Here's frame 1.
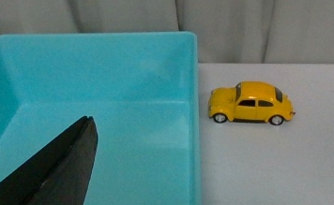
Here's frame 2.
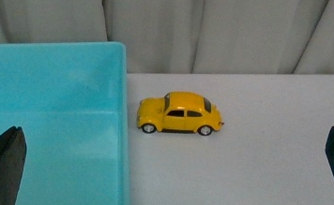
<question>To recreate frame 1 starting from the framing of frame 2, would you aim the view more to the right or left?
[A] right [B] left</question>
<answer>[B]</answer>
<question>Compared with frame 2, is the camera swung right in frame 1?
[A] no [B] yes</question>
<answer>[A]</answer>
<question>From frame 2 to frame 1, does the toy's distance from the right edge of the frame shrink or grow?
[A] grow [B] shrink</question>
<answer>[B]</answer>
